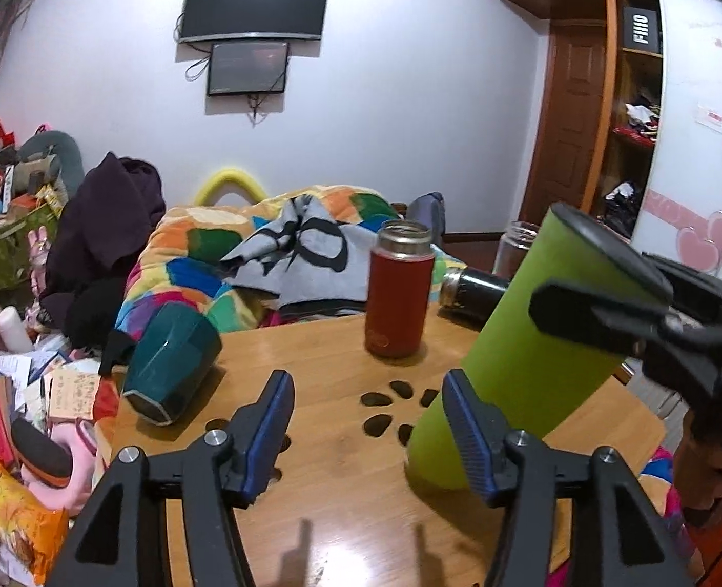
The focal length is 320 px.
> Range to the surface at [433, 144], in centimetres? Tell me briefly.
From the lens, the surface at [433, 144] is about 187.1 centimetres away.
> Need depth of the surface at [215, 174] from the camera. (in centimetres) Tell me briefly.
The surface at [215, 174] appears at a camera distance of 149.7 centimetres.
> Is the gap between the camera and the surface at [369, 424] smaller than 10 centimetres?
No.
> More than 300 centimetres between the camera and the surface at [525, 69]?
No.
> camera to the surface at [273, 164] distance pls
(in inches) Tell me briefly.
The surface at [273, 164] lies at roughly 62.8 inches from the camera.
